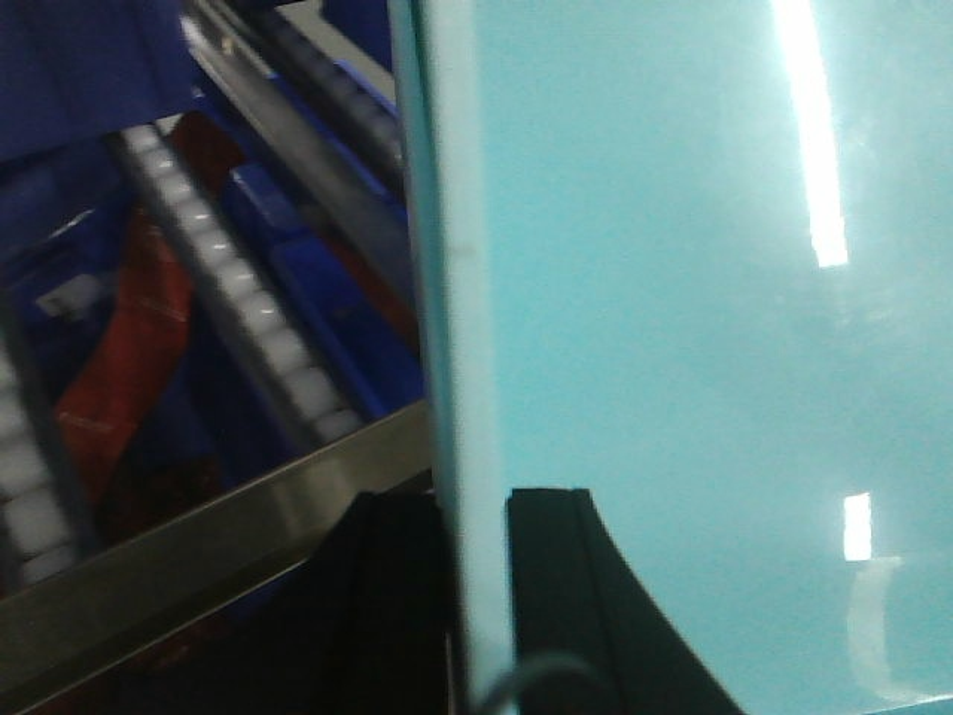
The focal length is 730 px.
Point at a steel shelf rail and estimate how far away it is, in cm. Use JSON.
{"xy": [195, 553], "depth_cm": 36.6}
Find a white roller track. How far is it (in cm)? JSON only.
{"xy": [255, 313], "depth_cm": 49.9}
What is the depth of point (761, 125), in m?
0.17
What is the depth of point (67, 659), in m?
0.35
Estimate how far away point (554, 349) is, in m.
0.17
